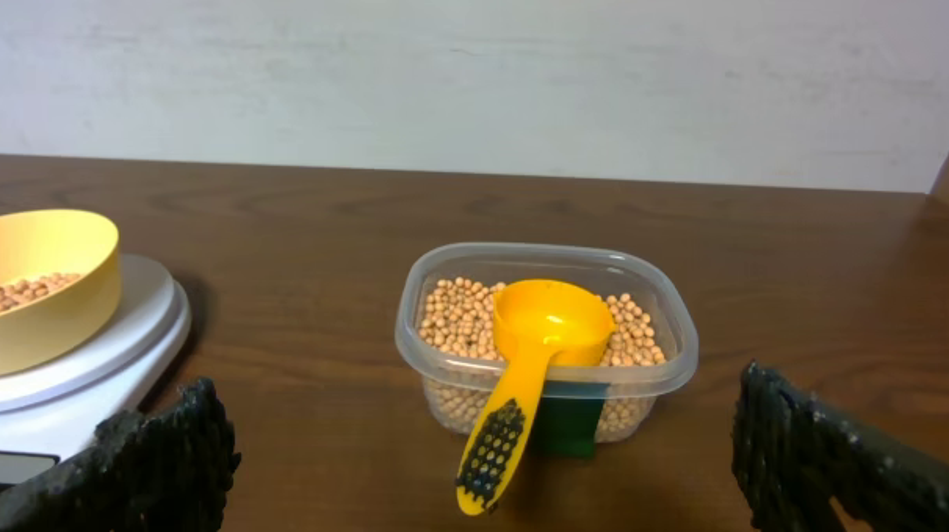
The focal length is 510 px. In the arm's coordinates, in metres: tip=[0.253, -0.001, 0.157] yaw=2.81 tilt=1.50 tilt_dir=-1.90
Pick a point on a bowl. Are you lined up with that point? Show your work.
Bowl: pixel (52, 241)
Going straight down, the gripper lands: below the image
Gap right in the image ≈ -0.273 m
Gap up in the image ≈ 0.220 m
Image right, in the arm's axes = (cos(yaw), sin(yaw)) = (cos(2.81), sin(2.81)) = (-0.946, 0.326)
Image up, in the arm's axes = (-sin(yaw), cos(yaw)) = (-0.326, -0.946)
Move = gap right × image right + gap up × image up = -0.273 × (-0.946, 0.326) + 0.220 × (-0.326, -0.946) = (0.187, -0.297) m
New position = tip + move = (0.253, -0.001) + (0.187, -0.297) = (0.440, -0.298) m
Length of the move = √(0.187² + (-0.297)²) = 0.351 m
Lined up (within 0.02 m)? 0.351 ≥ 0.02, so no
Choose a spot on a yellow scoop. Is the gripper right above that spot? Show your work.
Yellow scoop: pixel (553, 326)
Going straight down, the gripper lands: below the image
Gap right in the image ≈ 0.048 m
Gap up in the image ≈ 0.162 m
Image right, in the arm's axes = (cos(yaw), sin(yaw)) = (cos(2.81), sin(2.81)) = (-0.946, 0.326)
Image up, in the arm's axes = (-sin(yaw), cos(yaw)) = (-0.326, -0.946)
Move = gap right × image right + gap up × image up = 0.048 × (-0.946, 0.326) + 0.162 × (-0.326, -0.946) = (-0.098, -0.138) m
New position = tip + move = (0.253, -0.001) + (-0.098, -0.138) = (0.155, -0.139) m
Length of the move = √((-0.098)² + (-0.138)²) = 0.169 m
Lined up (within 0.02 m)? 0.169 ≥ 0.02, so no
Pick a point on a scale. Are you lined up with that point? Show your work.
Scale: pixel (41, 406)
Going straight down, the gripper lands: below the image
Gap right in the image ≈ -0.228 m
Gap up in the image ≈ 0.127 m
Image right, in the arm's axes = (cos(yaw), sin(yaw)) = (cos(2.81), sin(2.81)) = (-0.946, 0.326)
Image up, in the arm's axes = (-sin(yaw), cos(yaw)) = (-0.326, -0.946)
Move = gap right × image right + gap up × image up = -0.228 × (-0.946, 0.326) + 0.127 × (-0.326, -0.946) = (0.174, -0.194) m
New position = tip + move = (0.253, -0.001) + (0.174, -0.194) = (0.427, -0.195) m
Length of the move = √(0.174² + (-0.194)²) = 0.261 m
Lined up (within 0.02 m)? 0.261 ≥ 0.02, so no
